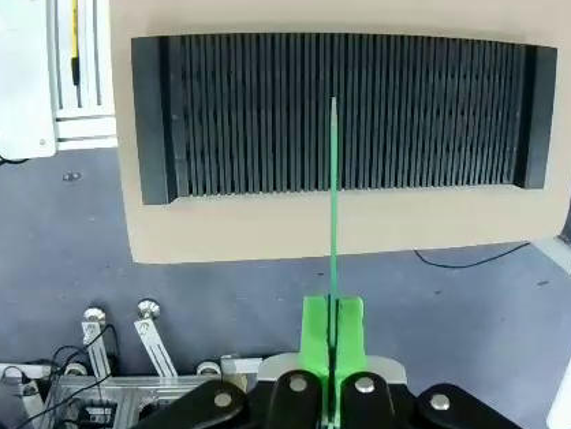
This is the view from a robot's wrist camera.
Depth reading at the rack at column 230, row 114 (centimetres)?
~52.0 cm
The surface at column 81, row 47 is how far from the camera (centimetres)?
~61.5 cm
What is the depth value of the surface at column 89, row 63 (centimetres)?
~62.4 cm
What's the camera depth reading for the surface at column 362, row 287 (centimetres)?
~167.5 cm
Estimate the distance from the camera to the surface at column 549, row 161. Give it in centimetres.
~59.5 cm
Calculate the distance from the surface at column 549, row 161 to the surface at column 89, row 63. Give it in centimetres.
~65.2 cm
